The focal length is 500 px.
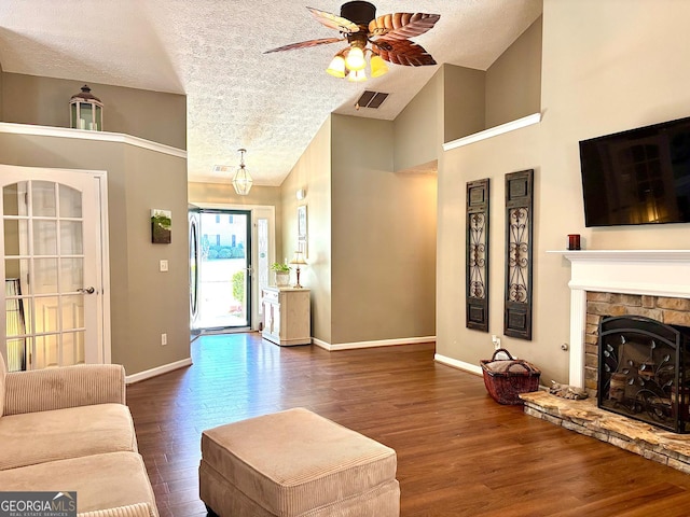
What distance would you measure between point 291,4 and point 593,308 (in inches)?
142

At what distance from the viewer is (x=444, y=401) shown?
4273mm

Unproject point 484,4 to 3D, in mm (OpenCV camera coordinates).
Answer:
(1335, -2428, 4781)

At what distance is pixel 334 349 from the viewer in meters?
6.46

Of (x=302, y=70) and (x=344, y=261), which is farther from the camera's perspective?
(x=344, y=261)

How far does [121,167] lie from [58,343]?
1.70 m

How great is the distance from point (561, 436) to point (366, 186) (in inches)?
159

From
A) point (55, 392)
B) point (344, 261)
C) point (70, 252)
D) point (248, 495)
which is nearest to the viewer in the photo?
point (248, 495)

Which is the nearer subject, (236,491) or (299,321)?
(236,491)

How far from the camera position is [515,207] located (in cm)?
474

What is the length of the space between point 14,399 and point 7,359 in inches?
81.6

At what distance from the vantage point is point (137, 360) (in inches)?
195

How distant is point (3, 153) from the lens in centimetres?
430

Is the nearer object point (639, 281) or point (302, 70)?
point (639, 281)

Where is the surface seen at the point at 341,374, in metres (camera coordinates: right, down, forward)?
(-0.04, 1.21, 5.21)

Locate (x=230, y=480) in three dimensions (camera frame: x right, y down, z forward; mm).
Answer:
(-502, 973, 2186)

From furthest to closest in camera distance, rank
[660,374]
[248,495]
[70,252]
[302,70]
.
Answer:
[302,70] → [70,252] → [660,374] → [248,495]

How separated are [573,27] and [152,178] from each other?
412cm

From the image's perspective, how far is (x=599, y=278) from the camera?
3840mm

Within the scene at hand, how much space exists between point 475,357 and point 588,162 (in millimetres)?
2341

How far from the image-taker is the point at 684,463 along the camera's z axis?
114 inches

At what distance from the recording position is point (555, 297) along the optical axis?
431cm

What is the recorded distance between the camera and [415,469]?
9.61 feet
